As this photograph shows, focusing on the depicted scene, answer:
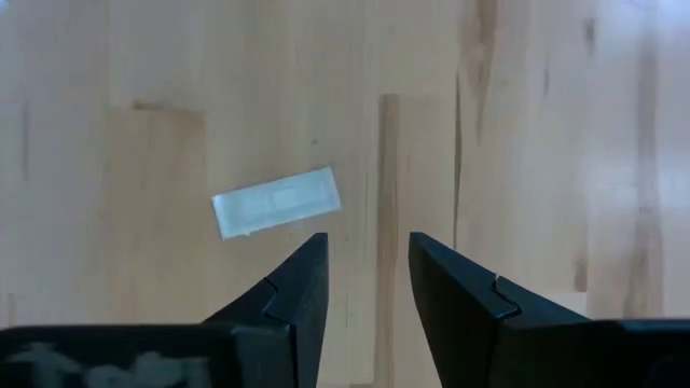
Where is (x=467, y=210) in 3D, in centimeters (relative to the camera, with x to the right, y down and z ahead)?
(6.9, 1.0, 19.5)

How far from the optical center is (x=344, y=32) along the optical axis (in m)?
0.18

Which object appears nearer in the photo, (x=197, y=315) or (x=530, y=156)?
(x=197, y=315)

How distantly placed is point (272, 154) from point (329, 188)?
34mm

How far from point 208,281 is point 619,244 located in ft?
0.78

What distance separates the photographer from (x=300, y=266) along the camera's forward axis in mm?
80

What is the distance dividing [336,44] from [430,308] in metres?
0.14

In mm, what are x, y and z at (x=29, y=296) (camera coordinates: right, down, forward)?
(-146, 48, 161)

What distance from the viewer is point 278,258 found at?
17.9 centimetres

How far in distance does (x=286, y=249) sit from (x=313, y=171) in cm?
4.2

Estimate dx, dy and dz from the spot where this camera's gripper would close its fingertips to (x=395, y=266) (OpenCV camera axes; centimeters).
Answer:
(1.7, 2.1, 8.0)

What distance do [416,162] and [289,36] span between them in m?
0.09

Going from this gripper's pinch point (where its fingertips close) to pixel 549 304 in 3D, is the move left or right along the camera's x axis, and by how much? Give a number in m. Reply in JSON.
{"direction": "right", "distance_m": 0.028}

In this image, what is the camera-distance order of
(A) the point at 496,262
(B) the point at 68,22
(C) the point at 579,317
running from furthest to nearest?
(A) the point at 496,262, (B) the point at 68,22, (C) the point at 579,317

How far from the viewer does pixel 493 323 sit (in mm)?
61

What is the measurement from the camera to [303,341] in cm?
6.5

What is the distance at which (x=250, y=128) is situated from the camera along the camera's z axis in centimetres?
17.5

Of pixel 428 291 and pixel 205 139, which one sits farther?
pixel 205 139

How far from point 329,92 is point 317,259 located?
11.8 centimetres

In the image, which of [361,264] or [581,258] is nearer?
[361,264]

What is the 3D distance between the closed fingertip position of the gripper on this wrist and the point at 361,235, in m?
0.08

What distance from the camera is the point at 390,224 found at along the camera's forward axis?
0.19 metres

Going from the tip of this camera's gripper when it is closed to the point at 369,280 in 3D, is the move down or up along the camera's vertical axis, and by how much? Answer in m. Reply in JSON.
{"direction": "down", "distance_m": 0.028}

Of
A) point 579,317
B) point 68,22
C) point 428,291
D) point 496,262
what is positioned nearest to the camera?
point 579,317

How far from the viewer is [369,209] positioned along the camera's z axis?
0.19 meters

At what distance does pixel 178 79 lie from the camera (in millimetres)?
169

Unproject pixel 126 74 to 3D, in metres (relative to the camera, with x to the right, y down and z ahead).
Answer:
(-0.103, -0.056, 0.165)
